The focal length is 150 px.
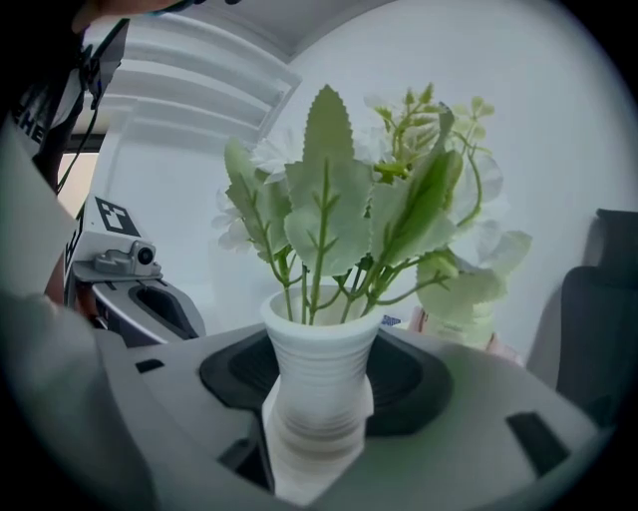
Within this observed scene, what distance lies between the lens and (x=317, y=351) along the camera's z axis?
60 millimetres

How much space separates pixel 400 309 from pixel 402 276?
0.308 feet

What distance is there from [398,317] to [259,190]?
450mm

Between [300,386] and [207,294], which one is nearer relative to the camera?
[300,386]

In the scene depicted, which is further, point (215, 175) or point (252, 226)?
point (215, 175)

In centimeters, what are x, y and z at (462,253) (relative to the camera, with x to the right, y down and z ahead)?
(33.1, 0.1, 27.9)

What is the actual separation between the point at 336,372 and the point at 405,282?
37.7 cm

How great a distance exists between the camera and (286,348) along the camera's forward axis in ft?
0.213

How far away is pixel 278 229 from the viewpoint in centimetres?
7.3

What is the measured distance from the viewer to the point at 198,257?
0.778m

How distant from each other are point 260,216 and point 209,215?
3.383 feet

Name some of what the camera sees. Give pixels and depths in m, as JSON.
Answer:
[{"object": "small ribbed white vase", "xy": [317, 390], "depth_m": 0.068}]

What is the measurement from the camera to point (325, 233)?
0.062 meters

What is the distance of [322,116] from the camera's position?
0.044 metres

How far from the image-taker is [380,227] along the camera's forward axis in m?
0.059

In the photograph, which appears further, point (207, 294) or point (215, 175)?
point (215, 175)

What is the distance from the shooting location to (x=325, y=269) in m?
0.069

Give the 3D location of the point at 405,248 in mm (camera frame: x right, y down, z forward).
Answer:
(37, -2, 61)
